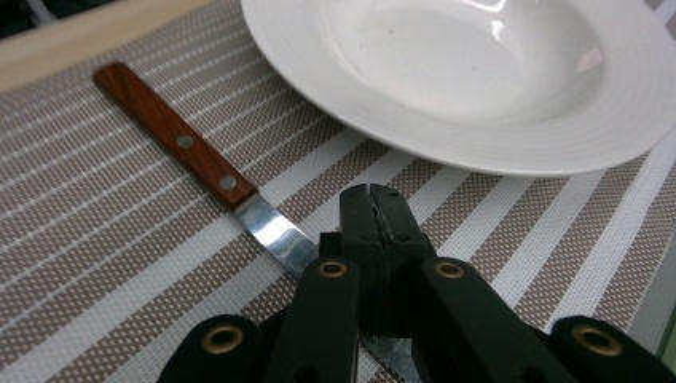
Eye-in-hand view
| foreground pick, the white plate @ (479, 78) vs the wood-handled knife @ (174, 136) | the wood-handled knife |
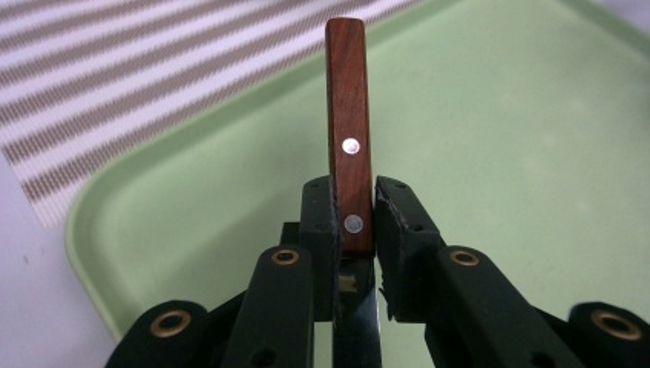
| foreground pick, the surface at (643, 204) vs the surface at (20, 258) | the surface at (20, 258) |
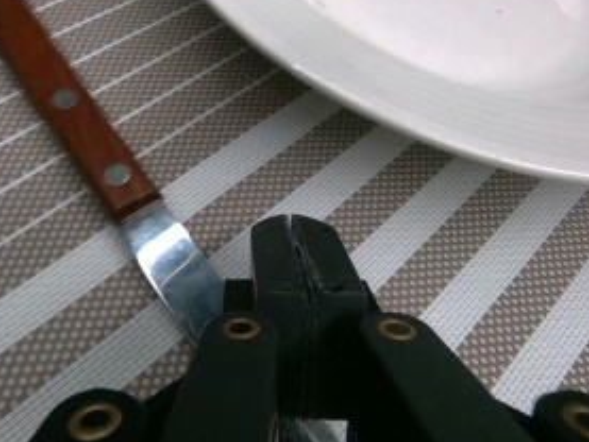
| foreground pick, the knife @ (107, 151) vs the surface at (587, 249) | the knife @ (107, 151) |
